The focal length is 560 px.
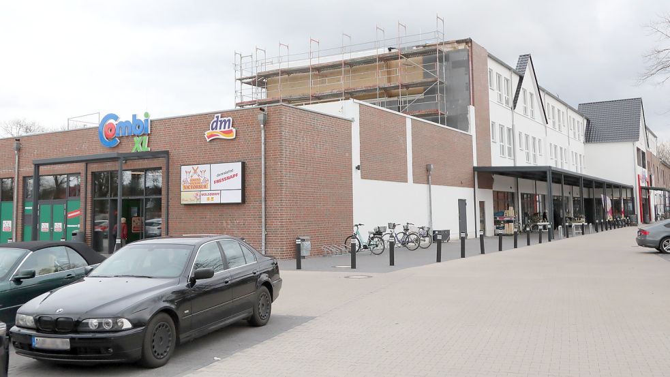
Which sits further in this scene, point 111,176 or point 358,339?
point 111,176

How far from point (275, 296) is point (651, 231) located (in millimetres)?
16872

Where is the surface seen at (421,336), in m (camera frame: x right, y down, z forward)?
(1.13, 1.94, 7.32)

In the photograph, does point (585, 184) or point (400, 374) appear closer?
point (400, 374)

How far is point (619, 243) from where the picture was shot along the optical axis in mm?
25438

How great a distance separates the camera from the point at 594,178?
38.8m

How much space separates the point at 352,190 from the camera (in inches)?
866

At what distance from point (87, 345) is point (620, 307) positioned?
804 cm

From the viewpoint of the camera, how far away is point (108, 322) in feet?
18.5

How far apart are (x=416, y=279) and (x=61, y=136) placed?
1794 cm

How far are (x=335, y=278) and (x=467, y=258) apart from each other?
658cm

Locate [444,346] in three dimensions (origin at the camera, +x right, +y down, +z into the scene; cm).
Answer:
(132, 191, 676)

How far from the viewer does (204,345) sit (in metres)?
7.16

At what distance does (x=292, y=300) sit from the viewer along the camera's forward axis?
10539 millimetres

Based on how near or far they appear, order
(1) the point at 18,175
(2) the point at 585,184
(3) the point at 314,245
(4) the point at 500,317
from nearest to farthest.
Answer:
(4) the point at 500,317 < (3) the point at 314,245 < (1) the point at 18,175 < (2) the point at 585,184

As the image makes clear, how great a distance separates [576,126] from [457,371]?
5623cm

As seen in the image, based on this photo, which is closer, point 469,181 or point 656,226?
point 656,226

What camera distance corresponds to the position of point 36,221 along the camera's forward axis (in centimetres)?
2275

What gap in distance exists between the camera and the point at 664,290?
11.1 metres

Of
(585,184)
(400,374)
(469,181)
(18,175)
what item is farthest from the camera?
(585,184)

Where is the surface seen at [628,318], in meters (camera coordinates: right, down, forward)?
(4.36, 1.93, 8.33)

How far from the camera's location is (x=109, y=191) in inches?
885

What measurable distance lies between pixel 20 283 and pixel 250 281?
3.02 m
